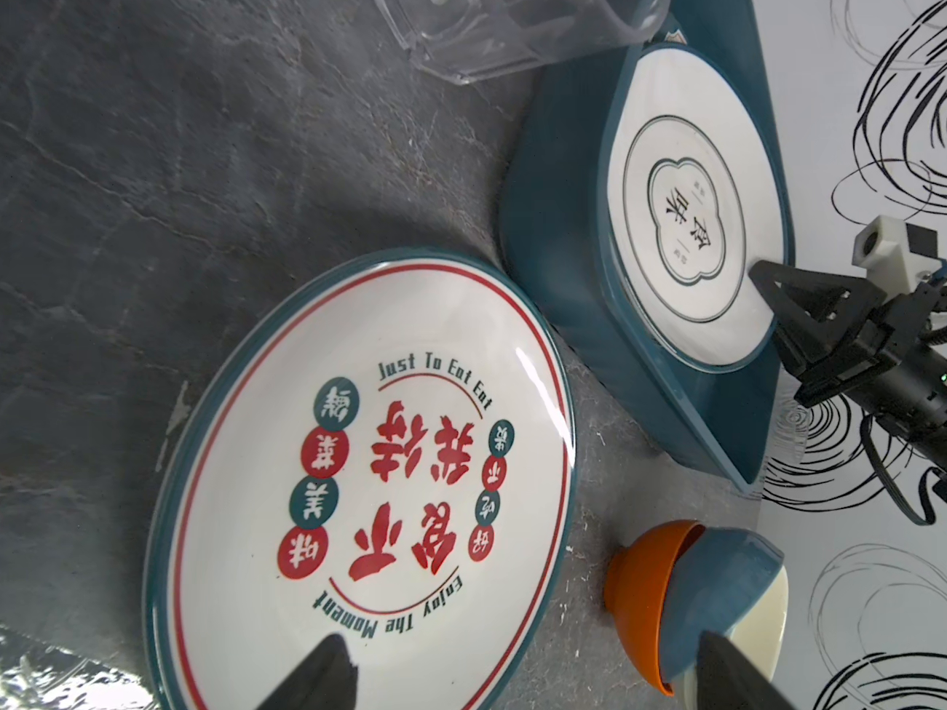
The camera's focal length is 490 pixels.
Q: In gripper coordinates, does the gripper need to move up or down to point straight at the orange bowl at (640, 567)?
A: down
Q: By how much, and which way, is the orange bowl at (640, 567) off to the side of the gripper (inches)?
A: right by 3 in
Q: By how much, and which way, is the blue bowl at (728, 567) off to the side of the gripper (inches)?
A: right by 5 in
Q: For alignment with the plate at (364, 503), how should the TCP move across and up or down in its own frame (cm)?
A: left by 6 cm, then down by 4 cm
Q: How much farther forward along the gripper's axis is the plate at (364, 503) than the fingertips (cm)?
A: 9 cm
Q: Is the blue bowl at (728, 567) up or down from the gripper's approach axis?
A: down
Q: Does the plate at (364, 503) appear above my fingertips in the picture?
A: yes
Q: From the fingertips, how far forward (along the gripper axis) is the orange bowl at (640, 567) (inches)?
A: 7 in
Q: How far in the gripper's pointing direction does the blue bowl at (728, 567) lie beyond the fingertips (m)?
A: 0.16 m
